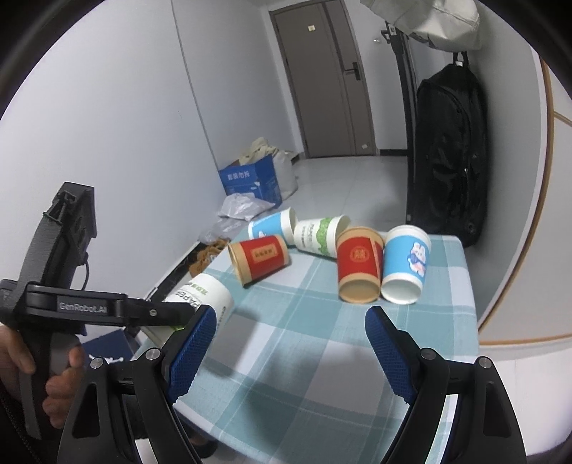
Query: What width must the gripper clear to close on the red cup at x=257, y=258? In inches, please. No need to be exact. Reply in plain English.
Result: The estimated width of the red cup at x=257, y=258 is 2 inches.
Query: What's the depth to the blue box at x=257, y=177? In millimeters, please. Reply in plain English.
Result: The blue box at x=257, y=177 sits 1222 millimeters from the camera.
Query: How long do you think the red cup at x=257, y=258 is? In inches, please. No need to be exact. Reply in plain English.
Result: Lengthwise, the red cup at x=257, y=258 comes in at around 3 inches.
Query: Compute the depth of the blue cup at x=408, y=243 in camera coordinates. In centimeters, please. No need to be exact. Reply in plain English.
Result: In this image, the depth of the blue cup at x=408, y=243 is roughly 23 centimeters.
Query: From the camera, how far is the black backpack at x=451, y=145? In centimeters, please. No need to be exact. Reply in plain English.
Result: Seen from the camera, the black backpack at x=451, y=145 lies at a depth of 28 centimeters.
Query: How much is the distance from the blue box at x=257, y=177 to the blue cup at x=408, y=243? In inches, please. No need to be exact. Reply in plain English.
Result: Measured in 3D, the distance from the blue box at x=257, y=177 to the blue cup at x=408, y=243 is 44 inches.
